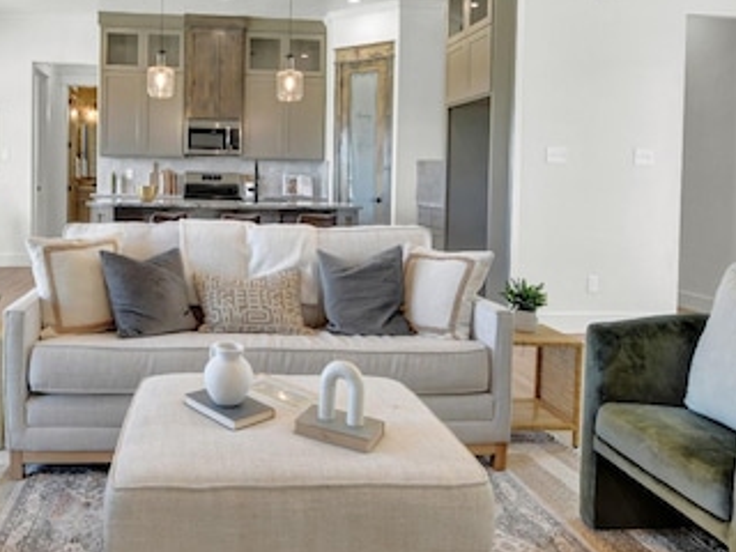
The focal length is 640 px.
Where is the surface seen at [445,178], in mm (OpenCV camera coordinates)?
(633, -887, 5795)

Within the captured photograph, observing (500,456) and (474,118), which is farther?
(474,118)

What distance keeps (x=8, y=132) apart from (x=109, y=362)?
5.48 metres

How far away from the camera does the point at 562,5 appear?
4714mm

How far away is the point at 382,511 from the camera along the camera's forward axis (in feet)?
4.85

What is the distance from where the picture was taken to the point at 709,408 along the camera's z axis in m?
2.23

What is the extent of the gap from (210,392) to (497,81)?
373 centimetres

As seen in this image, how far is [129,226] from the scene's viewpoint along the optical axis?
2.85m

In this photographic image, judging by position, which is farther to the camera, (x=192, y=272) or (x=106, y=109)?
(x=106, y=109)

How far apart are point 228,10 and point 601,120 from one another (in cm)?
391

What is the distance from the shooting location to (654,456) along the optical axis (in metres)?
2.07

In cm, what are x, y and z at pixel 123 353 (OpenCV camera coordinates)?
(-91, 29, 229)

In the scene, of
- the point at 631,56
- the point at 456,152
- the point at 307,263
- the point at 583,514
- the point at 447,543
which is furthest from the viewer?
the point at 456,152

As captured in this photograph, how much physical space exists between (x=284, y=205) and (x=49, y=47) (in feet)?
11.3

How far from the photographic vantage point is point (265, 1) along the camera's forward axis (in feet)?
20.4

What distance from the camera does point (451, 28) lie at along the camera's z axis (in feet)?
18.0

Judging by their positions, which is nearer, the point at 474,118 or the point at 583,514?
the point at 583,514

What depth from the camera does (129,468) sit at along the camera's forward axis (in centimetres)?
139

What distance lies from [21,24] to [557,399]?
21.4 ft

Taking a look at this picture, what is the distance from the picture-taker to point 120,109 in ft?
21.1

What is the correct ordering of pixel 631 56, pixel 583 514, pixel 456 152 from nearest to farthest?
pixel 583 514
pixel 631 56
pixel 456 152

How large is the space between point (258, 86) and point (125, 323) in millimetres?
4960

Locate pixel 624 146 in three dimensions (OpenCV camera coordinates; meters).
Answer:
(1.79, -0.98, 5.01)
